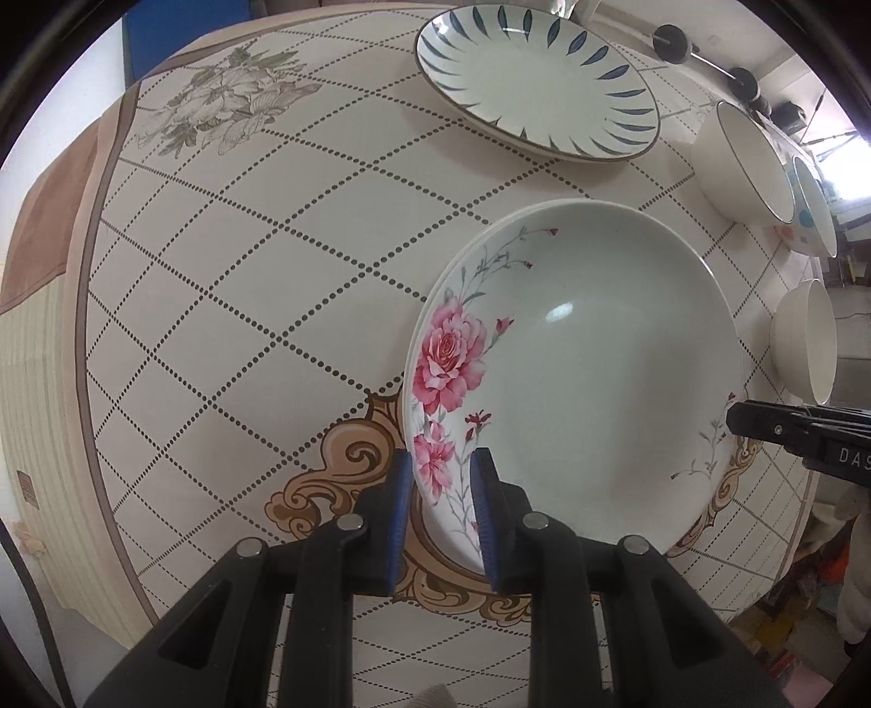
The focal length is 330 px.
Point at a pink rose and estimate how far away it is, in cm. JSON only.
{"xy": [449, 370], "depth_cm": 14.3}
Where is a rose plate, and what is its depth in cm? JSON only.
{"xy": [576, 345], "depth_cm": 16.0}
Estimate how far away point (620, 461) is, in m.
0.163
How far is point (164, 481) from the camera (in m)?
0.168
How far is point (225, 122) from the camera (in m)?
0.160
